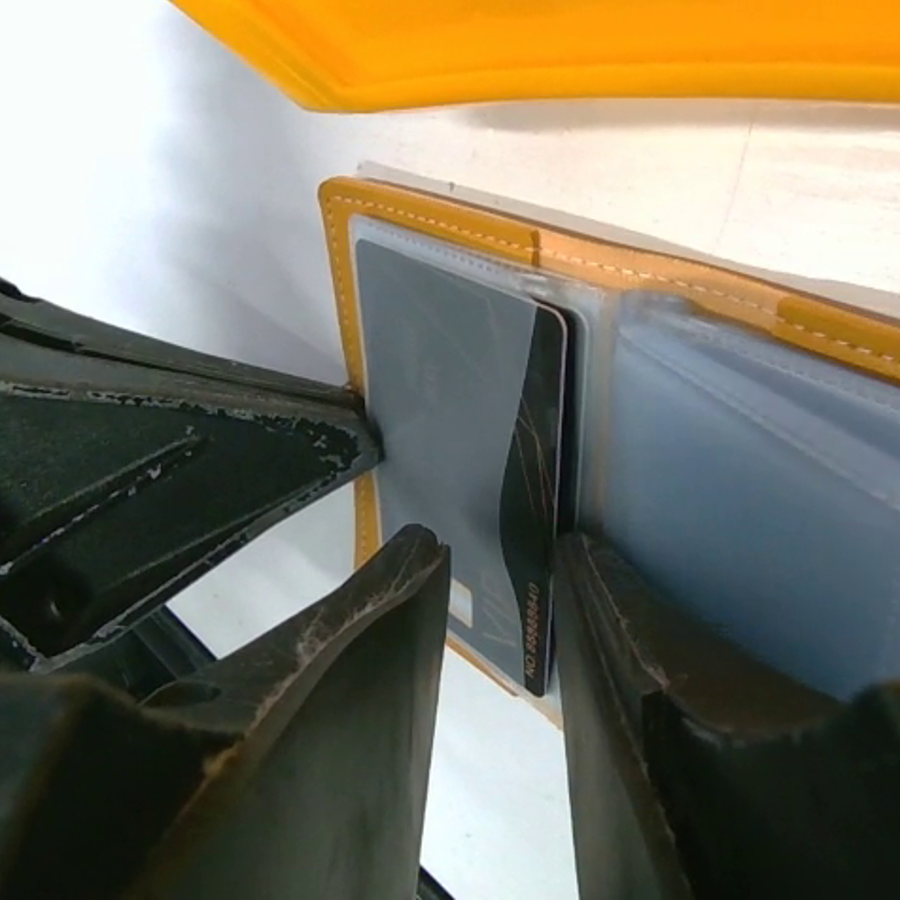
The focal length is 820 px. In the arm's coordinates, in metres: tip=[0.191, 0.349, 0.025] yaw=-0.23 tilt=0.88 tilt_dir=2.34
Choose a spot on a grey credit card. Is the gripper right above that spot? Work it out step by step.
Grey credit card: pixel (462, 337)
Going straight down, the gripper lands at: (520, 532)
Error right in the image: about -0.015 m
Error up in the image: about 0.033 m
Image right, in the arm's axes = (cos(yaw), sin(yaw)) = (cos(-0.23), sin(-0.23)) = (0.974, -0.228)
Image up, in the arm's axes = (-sin(yaw), cos(yaw)) = (0.228, 0.974)
Move = error right * image right + error up * image up = -0.015 * (0.974, -0.228) + 0.033 * (0.228, 0.974) = (-0.007, 0.036) m
New position = tip + move = (0.191, 0.349) + (-0.007, 0.036) = (0.184, 0.385) m
Distance to move = sqrt((-0.007)^2 + 0.036^2) = 0.037 m
Lined up (within 0.02 m)? 0.037 >= 0.02, so no
